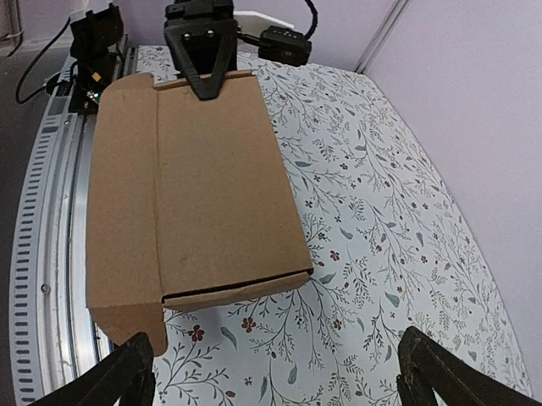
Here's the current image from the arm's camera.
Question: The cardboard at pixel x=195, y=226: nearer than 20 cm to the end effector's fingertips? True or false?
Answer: true

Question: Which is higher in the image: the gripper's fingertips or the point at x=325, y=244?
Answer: the point at x=325, y=244

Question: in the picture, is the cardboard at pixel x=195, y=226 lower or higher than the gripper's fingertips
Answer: higher

